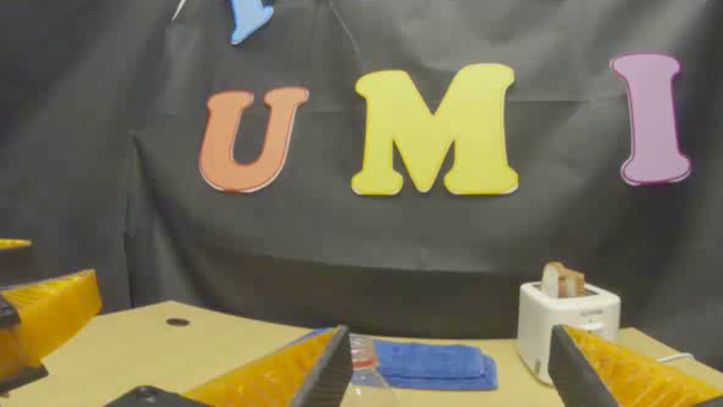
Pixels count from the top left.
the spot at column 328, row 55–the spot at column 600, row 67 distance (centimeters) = 68.6
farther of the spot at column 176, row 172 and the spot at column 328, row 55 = spot at column 176, row 172
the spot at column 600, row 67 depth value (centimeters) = 69.1
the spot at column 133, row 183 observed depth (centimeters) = 119.4
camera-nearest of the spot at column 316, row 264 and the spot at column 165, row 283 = spot at column 316, row 264
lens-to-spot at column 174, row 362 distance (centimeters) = 62.4
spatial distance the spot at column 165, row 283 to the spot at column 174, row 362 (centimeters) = 59.1
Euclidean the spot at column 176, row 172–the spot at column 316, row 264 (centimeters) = 57.5
